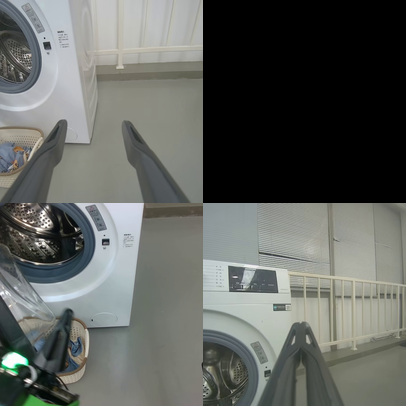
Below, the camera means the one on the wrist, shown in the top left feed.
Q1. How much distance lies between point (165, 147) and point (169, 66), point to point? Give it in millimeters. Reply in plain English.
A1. My estimate is 883 mm.

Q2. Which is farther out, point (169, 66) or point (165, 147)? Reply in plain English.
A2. Farther: point (169, 66)

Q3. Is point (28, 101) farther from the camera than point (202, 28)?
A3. No

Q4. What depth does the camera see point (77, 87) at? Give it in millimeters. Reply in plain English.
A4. Point (77, 87) sits about 471 mm away.

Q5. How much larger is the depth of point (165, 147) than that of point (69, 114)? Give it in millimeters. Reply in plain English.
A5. My estimate is 87 mm.

